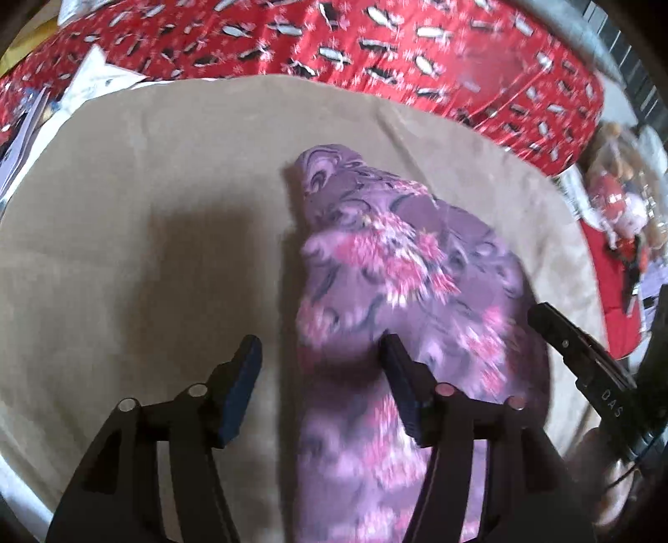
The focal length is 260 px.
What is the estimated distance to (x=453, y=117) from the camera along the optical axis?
345mm

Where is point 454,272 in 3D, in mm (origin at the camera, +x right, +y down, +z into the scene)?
(86, 0, 153)

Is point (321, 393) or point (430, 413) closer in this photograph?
point (430, 413)

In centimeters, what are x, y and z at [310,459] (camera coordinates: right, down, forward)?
(-0.6, 9.1, 10.1)

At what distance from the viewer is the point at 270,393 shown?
0.13 m

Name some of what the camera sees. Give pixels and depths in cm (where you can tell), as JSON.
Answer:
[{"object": "red blanket", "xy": [334, 37]}, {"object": "purple garment", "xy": [397, 259], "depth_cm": 13.5}]

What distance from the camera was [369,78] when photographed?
1.011 ft

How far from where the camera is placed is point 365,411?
4.31 inches

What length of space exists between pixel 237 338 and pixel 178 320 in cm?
3.8

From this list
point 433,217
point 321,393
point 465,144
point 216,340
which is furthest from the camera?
point 465,144

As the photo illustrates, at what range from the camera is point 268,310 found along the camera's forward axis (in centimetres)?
14.7

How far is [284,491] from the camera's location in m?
0.11

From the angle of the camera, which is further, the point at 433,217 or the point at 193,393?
the point at 433,217

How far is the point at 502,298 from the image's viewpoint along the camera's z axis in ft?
0.53

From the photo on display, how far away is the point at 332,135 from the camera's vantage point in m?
0.21

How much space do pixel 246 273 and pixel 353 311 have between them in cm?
7.1
